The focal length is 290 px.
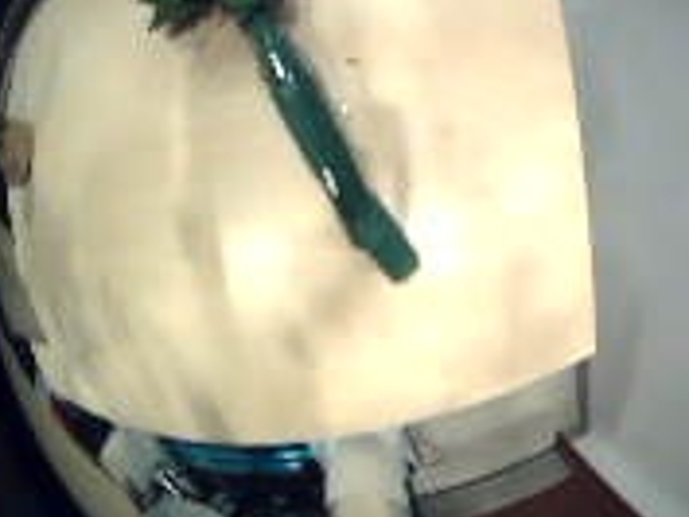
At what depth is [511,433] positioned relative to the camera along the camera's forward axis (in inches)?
44.98

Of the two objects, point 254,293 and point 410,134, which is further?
point 254,293

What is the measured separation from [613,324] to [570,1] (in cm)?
120.8

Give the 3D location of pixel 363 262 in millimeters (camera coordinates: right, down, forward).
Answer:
(20, 4, 319)

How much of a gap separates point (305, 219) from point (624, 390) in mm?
1266

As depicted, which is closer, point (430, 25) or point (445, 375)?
point (430, 25)

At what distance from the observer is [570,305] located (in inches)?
11.92

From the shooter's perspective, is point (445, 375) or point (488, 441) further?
point (488, 441)

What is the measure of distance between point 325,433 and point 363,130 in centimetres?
36.6

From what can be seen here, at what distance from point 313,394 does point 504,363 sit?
0.235 m

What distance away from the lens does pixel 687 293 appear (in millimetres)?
416

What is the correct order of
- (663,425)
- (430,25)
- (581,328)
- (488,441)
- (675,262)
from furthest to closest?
(488,441)
(663,425)
(675,262)
(581,328)
(430,25)

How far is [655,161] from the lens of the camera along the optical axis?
416 millimetres

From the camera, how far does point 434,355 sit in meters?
0.337

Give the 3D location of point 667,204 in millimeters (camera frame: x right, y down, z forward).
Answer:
(797, -99, 419)

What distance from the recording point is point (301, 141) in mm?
263

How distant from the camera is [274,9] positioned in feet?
0.895

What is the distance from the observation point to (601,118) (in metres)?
0.561

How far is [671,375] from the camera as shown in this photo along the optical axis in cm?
51.1

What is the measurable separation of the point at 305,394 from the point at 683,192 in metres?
0.885

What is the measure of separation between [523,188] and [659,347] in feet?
2.877

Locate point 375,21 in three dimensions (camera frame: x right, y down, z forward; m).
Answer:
(0.007, -0.244, 0.256)

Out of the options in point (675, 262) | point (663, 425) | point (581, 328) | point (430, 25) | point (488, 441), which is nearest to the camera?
point (430, 25)
